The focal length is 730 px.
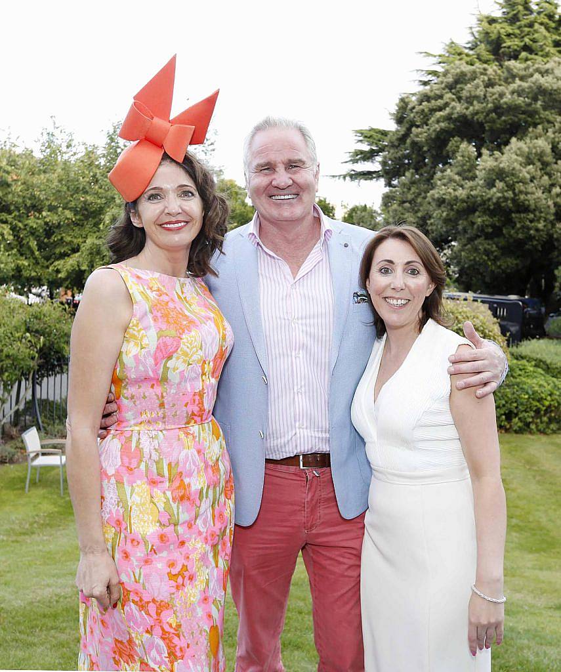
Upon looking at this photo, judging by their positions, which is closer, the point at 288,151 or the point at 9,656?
the point at 288,151

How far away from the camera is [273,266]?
3.06m

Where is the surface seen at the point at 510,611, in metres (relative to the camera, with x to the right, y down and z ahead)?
(1.63, 1.96, 5.16)

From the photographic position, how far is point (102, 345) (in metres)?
2.25

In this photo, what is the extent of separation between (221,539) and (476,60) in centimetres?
2044

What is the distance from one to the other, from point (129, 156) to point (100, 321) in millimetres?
594

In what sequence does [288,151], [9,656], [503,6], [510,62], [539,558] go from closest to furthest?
1. [288,151]
2. [9,656]
3. [539,558]
4. [510,62]
5. [503,6]

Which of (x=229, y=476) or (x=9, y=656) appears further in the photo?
(x=9, y=656)

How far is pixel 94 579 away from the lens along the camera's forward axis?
2250 millimetres

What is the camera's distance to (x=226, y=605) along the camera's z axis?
17.2ft

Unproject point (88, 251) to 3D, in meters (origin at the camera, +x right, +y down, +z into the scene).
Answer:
(-3.52, -1.55, 13.36)

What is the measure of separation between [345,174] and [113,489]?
67.6ft

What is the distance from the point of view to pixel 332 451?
2.86m

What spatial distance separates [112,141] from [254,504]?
500 inches

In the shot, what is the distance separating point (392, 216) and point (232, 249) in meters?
16.5

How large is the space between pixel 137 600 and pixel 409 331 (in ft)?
4.31

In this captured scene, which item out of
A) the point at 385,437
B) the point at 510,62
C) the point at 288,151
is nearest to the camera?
the point at 385,437

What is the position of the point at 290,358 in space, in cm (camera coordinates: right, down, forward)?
(4, 9, 293)

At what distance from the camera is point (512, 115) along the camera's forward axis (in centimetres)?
1784

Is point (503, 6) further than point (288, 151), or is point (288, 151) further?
point (503, 6)

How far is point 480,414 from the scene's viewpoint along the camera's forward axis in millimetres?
2379

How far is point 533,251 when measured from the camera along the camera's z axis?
1739cm

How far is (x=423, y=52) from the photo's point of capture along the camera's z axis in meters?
21.6
